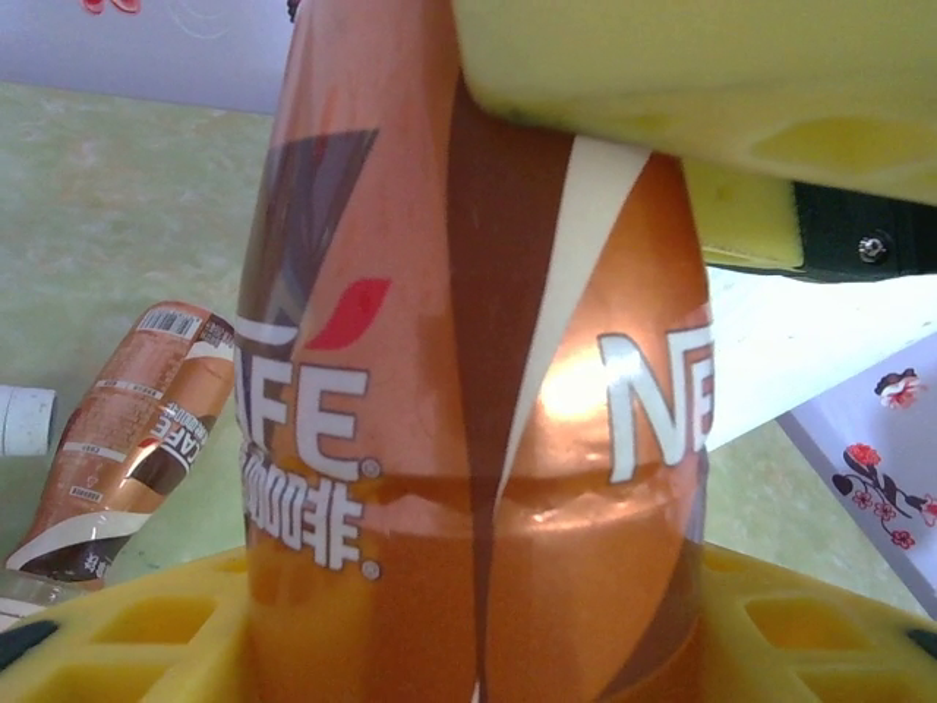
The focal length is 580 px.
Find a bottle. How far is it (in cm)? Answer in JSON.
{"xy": [473, 388], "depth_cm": 5.1}
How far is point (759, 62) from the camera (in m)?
0.032
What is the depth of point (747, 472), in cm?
54.6
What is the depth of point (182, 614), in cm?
6.7
